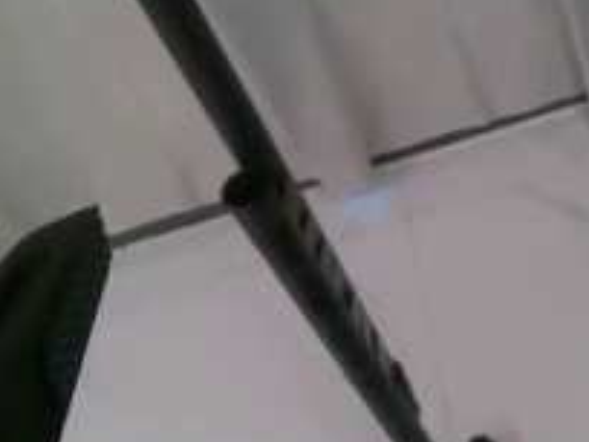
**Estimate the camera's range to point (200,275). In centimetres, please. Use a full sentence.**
In camera coordinates, point (200,275) has a depth of 141.8 centimetres.

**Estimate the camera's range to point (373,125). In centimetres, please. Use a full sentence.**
In camera coordinates, point (373,125) has a depth of 138.3 centimetres.

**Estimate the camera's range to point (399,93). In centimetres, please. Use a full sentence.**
In camera coordinates, point (399,93) has a depth of 136.0 centimetres.

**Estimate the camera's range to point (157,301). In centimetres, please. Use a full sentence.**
In camera coordinates, point (157,301) has a depth of 141.8 centimetres.

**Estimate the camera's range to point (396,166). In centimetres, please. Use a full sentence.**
In camera coordinates, point (396,166) has a depth of 140.5 centimetres.

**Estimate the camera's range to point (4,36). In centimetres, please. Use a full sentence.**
In camera coordinates, point (4,36) has a depth of 124.2 centimetres.

